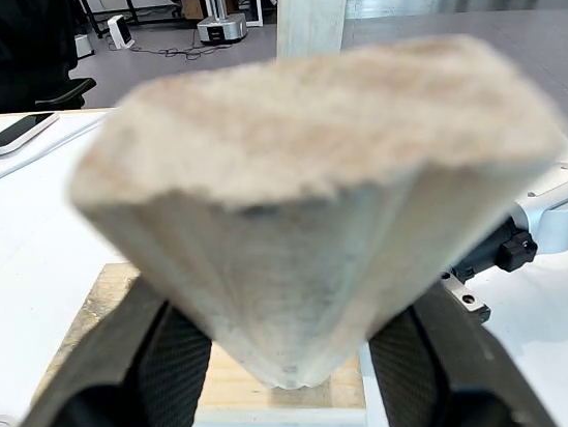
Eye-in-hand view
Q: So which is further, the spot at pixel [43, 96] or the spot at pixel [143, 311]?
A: the spot at pixel [43, 96]
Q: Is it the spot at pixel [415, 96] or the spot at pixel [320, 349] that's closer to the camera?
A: the spot at pixel [415, 96]
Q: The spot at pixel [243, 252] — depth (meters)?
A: around 0.051 meters
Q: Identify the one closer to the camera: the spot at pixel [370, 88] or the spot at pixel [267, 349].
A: the spot at pixel [370, 88]
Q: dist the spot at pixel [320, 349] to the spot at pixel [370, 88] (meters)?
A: around 0.060 meters
